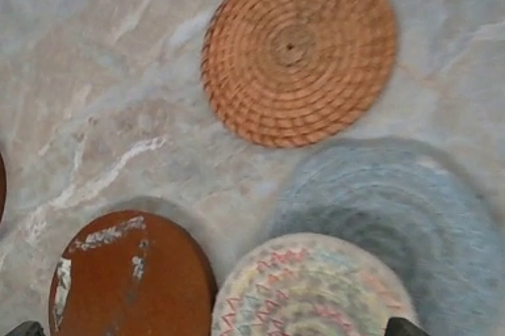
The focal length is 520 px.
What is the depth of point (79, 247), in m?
0.307
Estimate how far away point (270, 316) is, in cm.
24.6
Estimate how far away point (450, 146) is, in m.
0.236
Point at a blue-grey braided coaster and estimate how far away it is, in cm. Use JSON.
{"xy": [384, 197], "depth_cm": 24.0}
